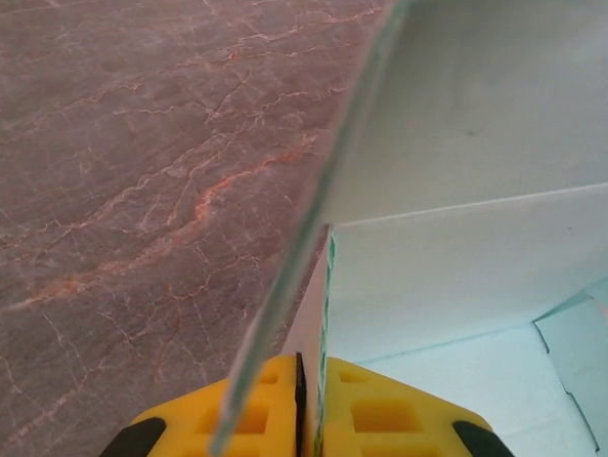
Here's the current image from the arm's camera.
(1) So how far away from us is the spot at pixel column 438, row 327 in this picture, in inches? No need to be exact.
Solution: 7 inches
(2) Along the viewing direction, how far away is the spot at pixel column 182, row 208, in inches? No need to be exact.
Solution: 9 inches
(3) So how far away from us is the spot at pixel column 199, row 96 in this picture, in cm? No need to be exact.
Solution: 25 centimeters
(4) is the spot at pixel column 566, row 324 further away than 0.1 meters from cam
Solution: Yes
